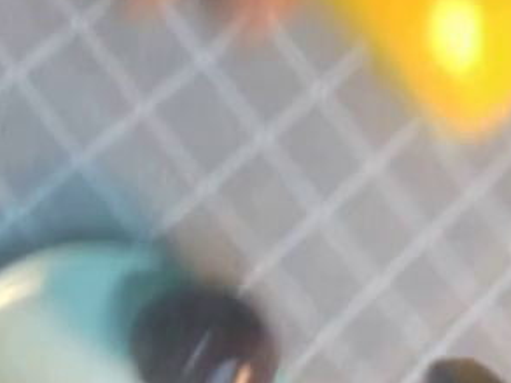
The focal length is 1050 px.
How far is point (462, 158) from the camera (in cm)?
56.7
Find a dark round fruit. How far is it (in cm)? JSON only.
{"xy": [202, 347], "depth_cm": 43.1}
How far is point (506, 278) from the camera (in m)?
0.57
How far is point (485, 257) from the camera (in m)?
0.57
